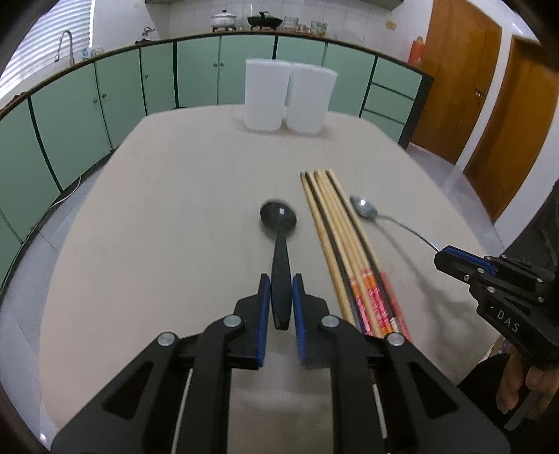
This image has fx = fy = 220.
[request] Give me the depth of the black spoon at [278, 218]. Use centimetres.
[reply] approx. 19.6 cm
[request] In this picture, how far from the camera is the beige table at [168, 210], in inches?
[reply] approx. 8.0 in
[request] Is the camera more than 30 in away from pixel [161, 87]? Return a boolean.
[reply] true
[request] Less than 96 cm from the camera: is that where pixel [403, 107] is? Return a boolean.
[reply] false
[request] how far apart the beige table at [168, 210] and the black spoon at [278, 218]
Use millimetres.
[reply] approx. 117 mm
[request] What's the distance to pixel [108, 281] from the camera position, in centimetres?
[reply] approx. 14.0 cm
